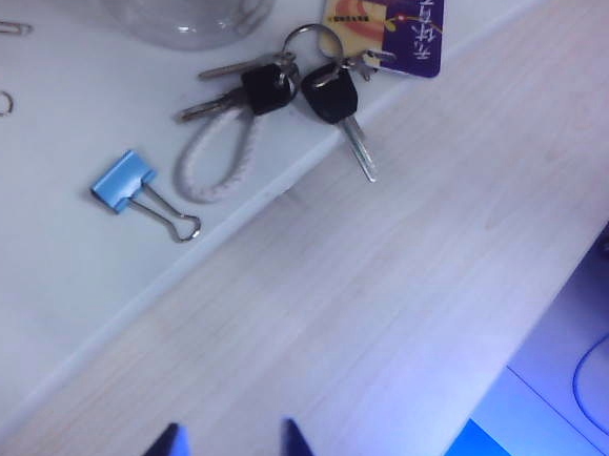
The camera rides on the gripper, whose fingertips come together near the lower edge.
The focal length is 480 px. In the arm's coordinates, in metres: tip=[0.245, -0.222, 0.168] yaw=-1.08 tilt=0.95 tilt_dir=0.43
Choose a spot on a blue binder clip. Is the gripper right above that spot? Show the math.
Blue binder clip: at (125, 181)
Spot straight below the gripper: (231, 454)
Gap right in the picture ≈ -0.053 m
Gap up in the picture ≈ 0.108 m
Picture right, in the arm's axes = (cos(yaw), sin(yaw)) = (cos(-1.08), sin(-1.08)) = (0.471, -0.882)
Picture up, in the arm's axes = (-sin(yaw), cos(yaw)) = (0.882, 0.471)
Move = gap right * picture right + gap up * picture up = -0.053 * (0.471, -0.882) + 0.108 * (0.882, 0.471) = (0.070, 0.098) m
New position = tip + move = (0.245, -0.222) + (0.070, 0.098) = (0.315, -0.124) m
Length of the move = sqrt(0.070^2 + 0.098^2) = 0.120 m
Lined up (within 0.02 m)? 0.120 >= 0.02, so no
